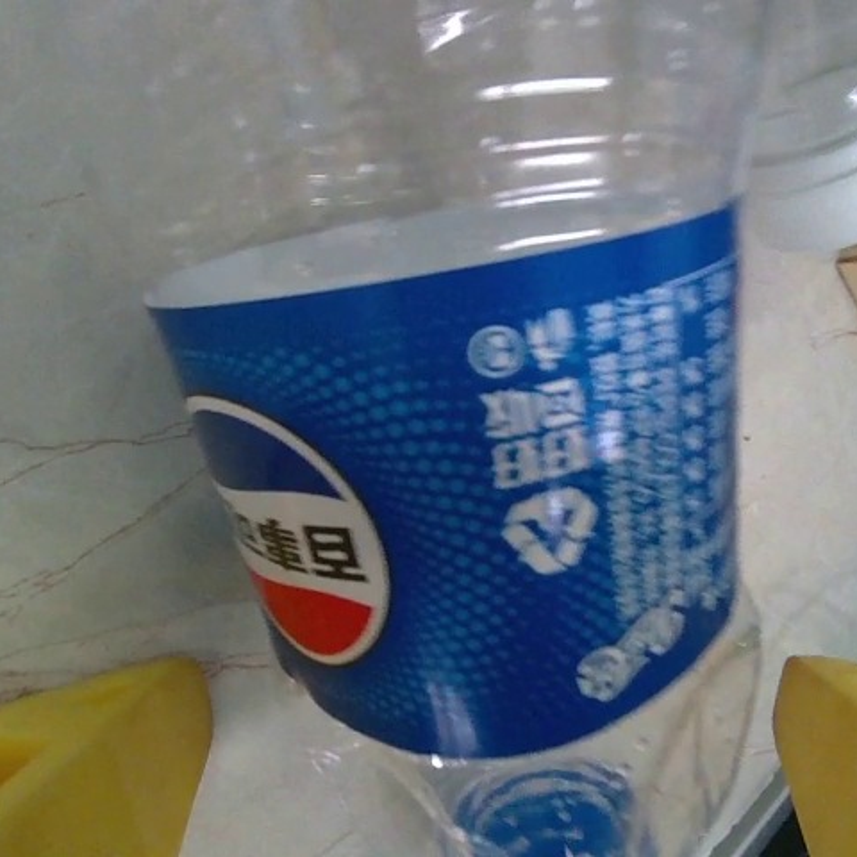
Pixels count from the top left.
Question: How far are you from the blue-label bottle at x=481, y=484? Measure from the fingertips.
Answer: 53mm

